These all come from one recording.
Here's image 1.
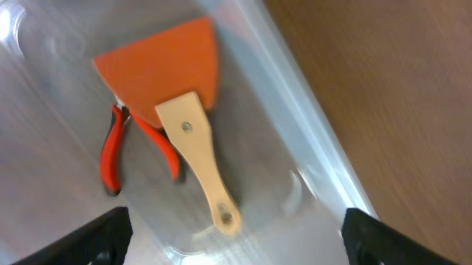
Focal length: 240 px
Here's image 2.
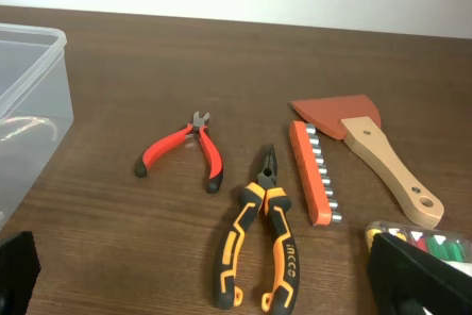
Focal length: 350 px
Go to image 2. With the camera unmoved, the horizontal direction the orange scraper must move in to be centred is left.
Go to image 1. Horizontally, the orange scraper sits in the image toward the left.
